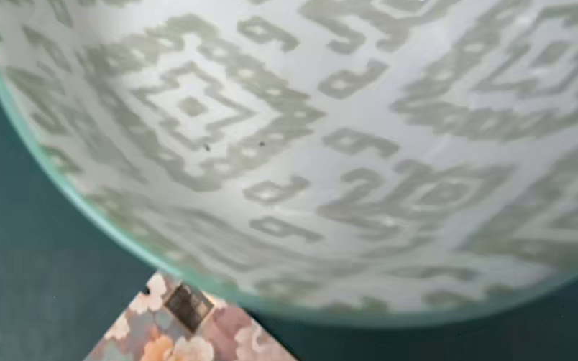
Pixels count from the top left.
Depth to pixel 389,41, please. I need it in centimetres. 13.7 centimetres
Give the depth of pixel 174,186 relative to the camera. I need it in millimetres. 106 millimetres
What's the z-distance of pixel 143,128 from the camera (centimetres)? 11.0 centimetres
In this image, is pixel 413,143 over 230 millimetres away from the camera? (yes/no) no
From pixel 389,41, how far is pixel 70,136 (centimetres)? 8.6 centimetres
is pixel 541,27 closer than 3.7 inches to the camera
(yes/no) no
